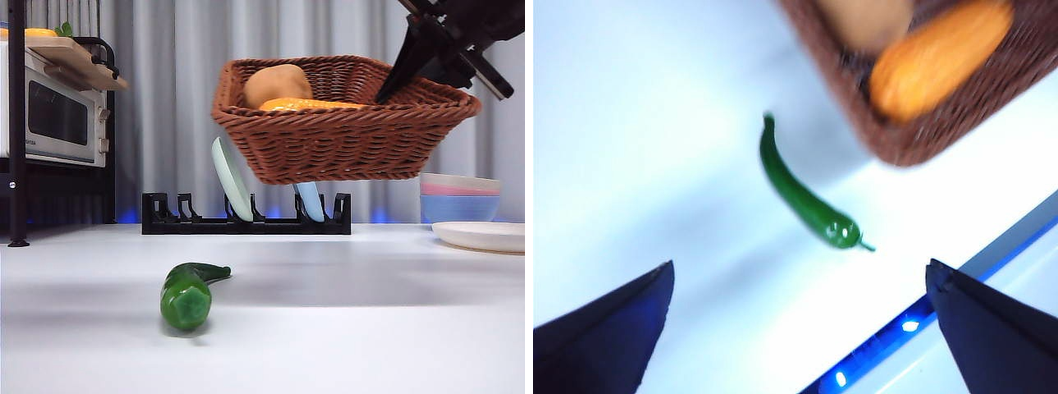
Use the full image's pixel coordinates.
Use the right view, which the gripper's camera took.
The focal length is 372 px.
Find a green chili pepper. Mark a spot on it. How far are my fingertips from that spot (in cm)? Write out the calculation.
Where the fingertips would meet: pixel (801, 273), depth: about 13.3 cm
Green chili pepper: pixel (803, 193), depth: about 33.3 cm
Ahead = object depth - fingertip depth = 33.3 - 13.3 = 20.0 cm
Right of the fingertips: about 0.1 cm
Down from the fingertips: about -3.0 cm
Straight-line distance = sqrt(ahead^2 + right^2 + down^2) = sqrt(20.0^2 + 0.1^2 + (-3.0)^2) = 20.2 cm
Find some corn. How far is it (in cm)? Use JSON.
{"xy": [940, 58], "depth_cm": 26.6}
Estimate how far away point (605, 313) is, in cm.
8.8
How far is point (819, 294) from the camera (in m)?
0.346
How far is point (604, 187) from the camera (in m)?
0.353
